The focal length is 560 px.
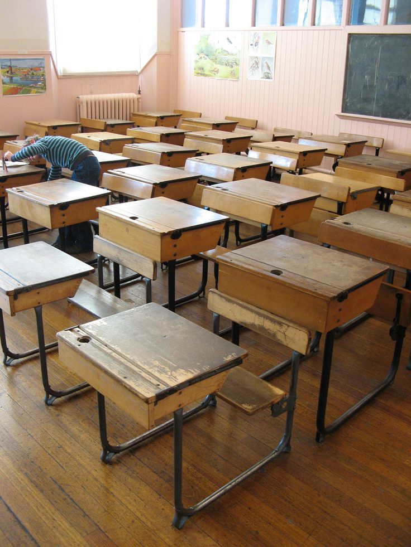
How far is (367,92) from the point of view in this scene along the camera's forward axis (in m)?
6.81

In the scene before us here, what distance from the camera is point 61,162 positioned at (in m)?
4.48

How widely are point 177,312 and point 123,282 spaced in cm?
64

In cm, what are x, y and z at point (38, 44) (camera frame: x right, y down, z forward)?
(-217, -299, 725)

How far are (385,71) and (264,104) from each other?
6.17ft

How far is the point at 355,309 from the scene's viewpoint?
2338 millimetres

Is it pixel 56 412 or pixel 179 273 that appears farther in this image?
pixel 179 273

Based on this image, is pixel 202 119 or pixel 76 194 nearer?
pixel 76 194

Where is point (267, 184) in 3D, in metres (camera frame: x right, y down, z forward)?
(0.45, -0.64, 3.98)

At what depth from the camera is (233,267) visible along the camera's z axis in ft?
8.05

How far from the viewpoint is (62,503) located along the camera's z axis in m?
2.12

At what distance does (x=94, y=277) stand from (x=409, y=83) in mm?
4403

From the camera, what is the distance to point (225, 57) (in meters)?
8.32

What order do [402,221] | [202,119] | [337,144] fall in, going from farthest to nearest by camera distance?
[202,119] → [337,144] → [402,221]

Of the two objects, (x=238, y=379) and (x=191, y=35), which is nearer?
(x=238, y=379)

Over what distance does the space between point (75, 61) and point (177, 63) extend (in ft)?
5.90

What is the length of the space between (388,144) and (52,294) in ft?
17.5

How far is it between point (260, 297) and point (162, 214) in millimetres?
1039

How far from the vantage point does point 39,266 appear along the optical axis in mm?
2744

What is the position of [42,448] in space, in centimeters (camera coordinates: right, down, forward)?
(-71, 76, 243)

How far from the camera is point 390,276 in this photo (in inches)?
143

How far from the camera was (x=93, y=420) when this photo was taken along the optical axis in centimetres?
263

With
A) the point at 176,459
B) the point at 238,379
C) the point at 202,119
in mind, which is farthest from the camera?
the point at 202,119
